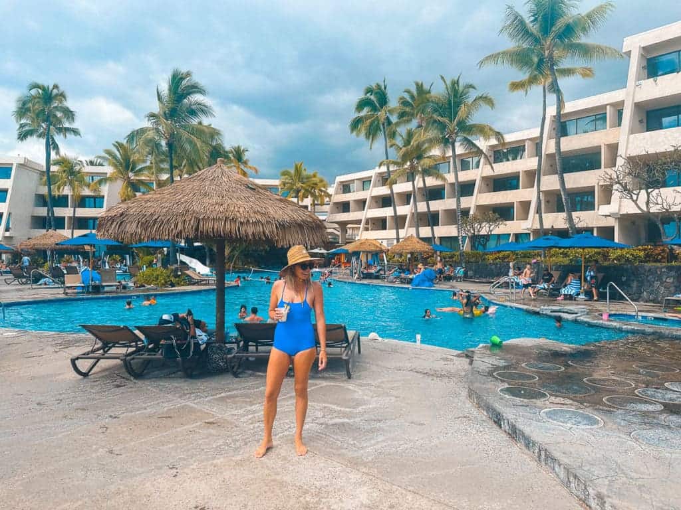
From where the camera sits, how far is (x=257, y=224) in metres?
6.53

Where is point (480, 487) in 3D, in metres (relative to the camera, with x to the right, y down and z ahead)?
(0.99, 1.65, 3.16)

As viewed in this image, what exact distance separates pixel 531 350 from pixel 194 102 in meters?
27.1

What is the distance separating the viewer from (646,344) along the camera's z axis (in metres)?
8.45

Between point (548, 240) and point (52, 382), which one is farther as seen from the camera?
point (548, 240)

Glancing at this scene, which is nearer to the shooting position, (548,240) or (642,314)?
(642,314)

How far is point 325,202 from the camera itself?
191 feet

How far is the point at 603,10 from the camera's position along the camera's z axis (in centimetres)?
2202

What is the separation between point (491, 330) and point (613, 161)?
22.6 m

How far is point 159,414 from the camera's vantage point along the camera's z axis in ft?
15.3

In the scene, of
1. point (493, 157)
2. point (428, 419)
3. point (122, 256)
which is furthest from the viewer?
point (122, 256)

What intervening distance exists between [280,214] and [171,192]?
1675 millimetres

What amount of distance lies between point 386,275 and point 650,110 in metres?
17.3

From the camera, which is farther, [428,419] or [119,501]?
[428,419]

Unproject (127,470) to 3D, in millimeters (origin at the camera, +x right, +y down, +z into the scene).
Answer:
(-1628, 1648, 3404)

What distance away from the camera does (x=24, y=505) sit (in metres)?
2.92

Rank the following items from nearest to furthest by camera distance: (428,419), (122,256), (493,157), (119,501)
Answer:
(119,501) → (428,419) → (493,157) → (122,256)

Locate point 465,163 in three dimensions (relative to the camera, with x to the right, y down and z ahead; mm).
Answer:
(11206, -8174, 39844)

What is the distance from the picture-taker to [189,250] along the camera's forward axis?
44250 millimetres

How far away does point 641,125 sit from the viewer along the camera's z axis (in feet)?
79.8

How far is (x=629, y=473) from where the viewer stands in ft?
10.5

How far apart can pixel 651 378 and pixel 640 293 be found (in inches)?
486

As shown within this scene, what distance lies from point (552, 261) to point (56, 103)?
43.2 metres
